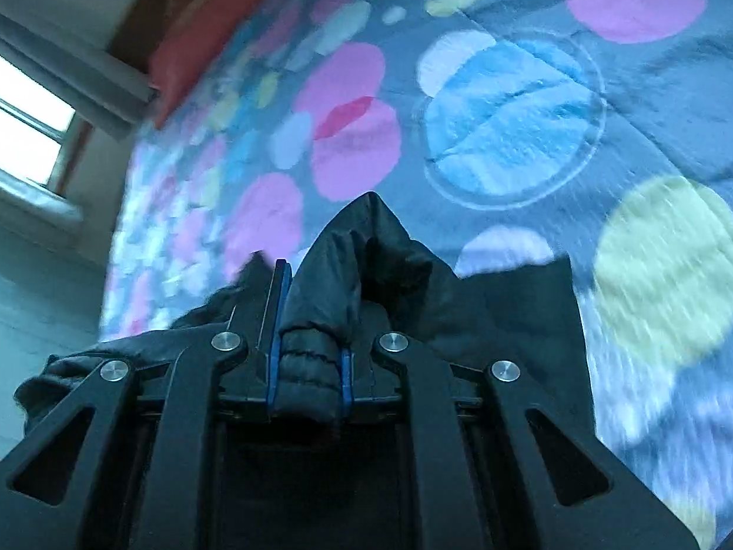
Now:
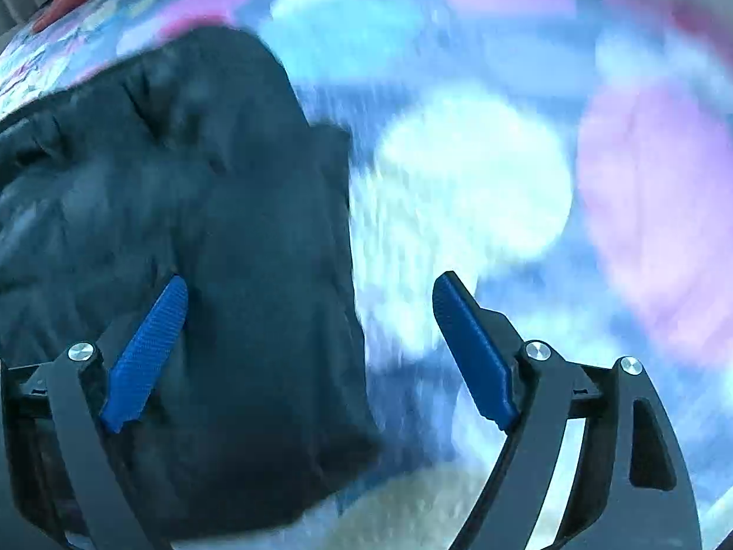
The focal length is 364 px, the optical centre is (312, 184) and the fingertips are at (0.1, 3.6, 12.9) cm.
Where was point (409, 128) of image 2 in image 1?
[616, 230]
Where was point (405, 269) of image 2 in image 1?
[626, 371]
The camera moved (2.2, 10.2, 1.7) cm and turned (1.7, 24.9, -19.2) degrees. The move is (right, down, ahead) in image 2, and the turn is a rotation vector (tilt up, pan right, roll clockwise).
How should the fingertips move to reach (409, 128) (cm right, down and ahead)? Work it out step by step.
Match in image 1: (616, 230)
Lens distortion: too large to triangulate
Depth: about 18.1 cm
Right of the camera: about 5.0 cm
Down from the camera: about -2.9 cm
Offset = (right, down, depth) - fingertips = (5.0, -2.9, 18.1) - (0.1, 3.6, 12.9) = (4.9, -6.5, 5.2) cm
Would closing now pinch that exact spot? no
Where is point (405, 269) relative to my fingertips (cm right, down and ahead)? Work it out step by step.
Match in image 1: (626, 371)
Lens distortion: too large to triangulate
Depth: about 13.9 cm
Right of the camera: about 3.7 cm
Down from the camera: about 3.4 cm
Offset = (right, down, depth) - fingertips = (3.7, 3.4, 13.9) - (0.1, 3.6, 12.9) = (3.6, -0.2, 1.0) cm
Would closing now pinch that exact spot? maybe
